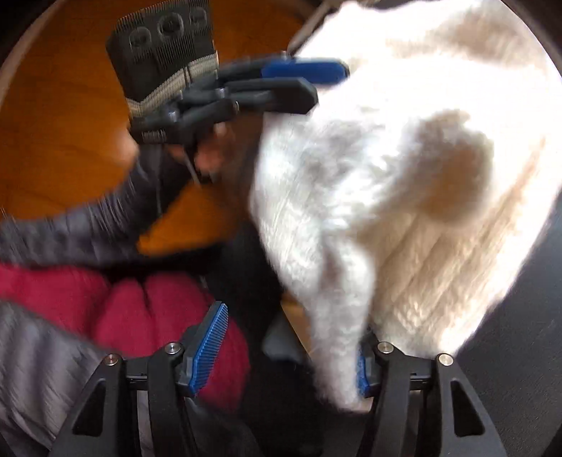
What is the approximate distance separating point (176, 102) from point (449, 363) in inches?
7.56

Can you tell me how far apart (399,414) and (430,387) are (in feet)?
0.093

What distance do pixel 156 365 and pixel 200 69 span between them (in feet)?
0.564

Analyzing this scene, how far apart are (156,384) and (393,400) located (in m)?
0.080

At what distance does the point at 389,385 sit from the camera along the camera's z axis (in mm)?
54

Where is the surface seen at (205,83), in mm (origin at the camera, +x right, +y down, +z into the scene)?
(-50, -98, 118)

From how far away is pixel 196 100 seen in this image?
107 millimetres

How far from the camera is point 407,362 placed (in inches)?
2.50

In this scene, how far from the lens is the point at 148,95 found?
101 mm

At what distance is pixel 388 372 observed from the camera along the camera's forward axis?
0.200 ft

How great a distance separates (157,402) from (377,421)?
0.069 metres

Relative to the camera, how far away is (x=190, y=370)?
0.065 meters

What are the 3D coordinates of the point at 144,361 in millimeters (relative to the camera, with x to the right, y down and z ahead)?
(-58, 55, 67)

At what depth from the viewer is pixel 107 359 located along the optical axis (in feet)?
0.187

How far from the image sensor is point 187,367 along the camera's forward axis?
0.219ft

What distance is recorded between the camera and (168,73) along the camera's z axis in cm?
10.0

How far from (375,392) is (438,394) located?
0.026 m

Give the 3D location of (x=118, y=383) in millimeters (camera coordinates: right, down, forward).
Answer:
(-58, 54, 47)
